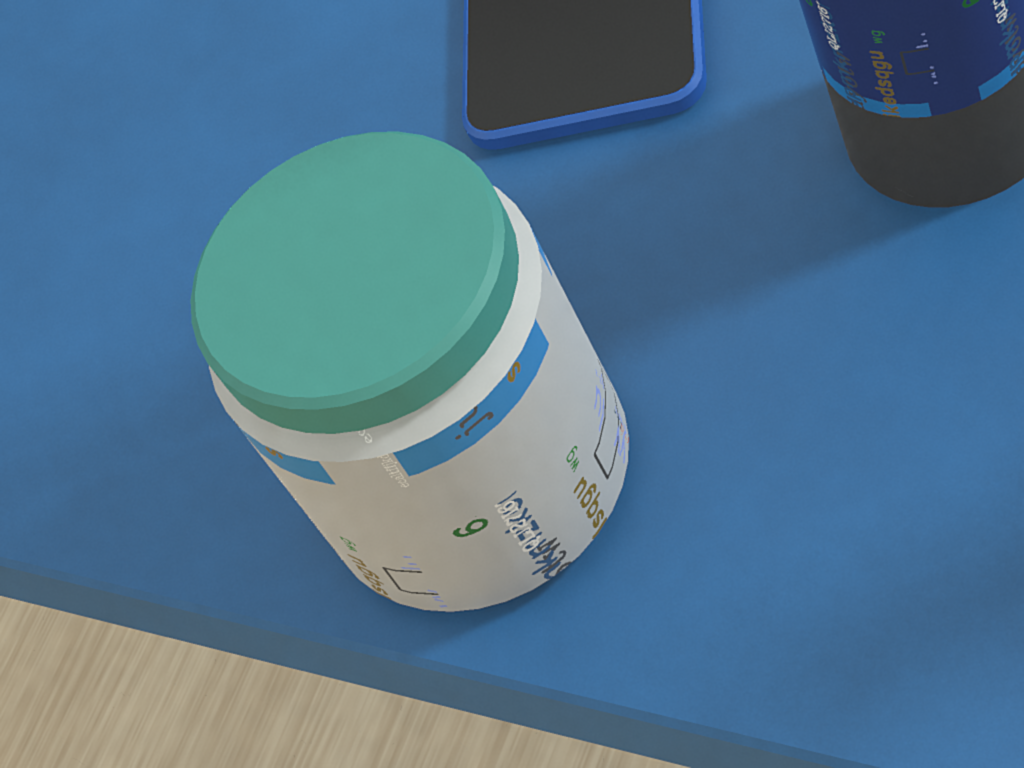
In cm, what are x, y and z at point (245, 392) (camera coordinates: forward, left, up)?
(54.1, 6.2, -0.2)

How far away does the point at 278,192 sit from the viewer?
22.43 inches

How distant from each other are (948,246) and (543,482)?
13.5cm

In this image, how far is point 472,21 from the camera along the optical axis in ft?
2.347

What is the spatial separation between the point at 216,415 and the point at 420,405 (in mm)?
152

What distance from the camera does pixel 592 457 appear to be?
1.944ft

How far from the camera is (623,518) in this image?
2.015 feet

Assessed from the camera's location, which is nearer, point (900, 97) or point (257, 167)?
point (900, 97)

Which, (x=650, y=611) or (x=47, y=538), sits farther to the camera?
(x=47, y=538)

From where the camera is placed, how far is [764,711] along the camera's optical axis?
572 mm

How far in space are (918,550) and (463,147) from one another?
0.200 meters

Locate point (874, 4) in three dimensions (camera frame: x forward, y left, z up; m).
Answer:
(0.569, -0.088, 0.092)

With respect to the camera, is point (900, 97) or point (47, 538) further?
point (47, 538)

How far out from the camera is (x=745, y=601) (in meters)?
0.590

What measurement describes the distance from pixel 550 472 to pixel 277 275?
8.4 cm

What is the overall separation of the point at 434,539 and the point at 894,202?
0.165m

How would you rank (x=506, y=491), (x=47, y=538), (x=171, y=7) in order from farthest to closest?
1. (x=171, y=7)
2. (x=47, y=538)
3. (x=506, y=491)

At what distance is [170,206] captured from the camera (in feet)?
2.378

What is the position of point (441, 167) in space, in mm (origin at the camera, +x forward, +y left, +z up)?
(558, 17, 52)

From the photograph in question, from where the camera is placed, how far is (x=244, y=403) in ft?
1.804

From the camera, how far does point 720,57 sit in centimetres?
68.8

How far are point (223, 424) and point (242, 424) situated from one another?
114 millimetres

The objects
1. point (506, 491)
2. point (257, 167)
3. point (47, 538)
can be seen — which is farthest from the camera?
point (257, 167)
